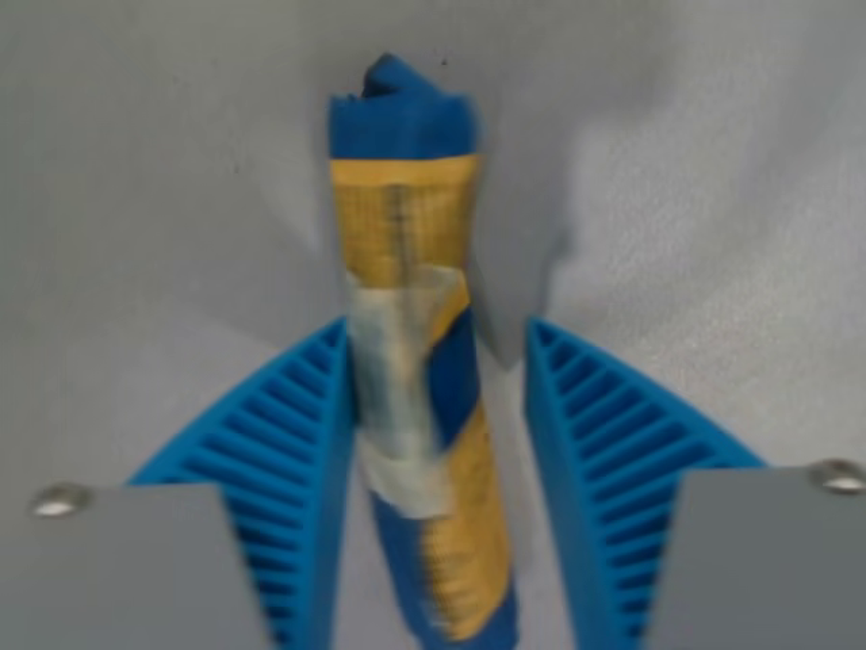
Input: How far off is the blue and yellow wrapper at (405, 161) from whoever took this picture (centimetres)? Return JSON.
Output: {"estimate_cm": 15.7}
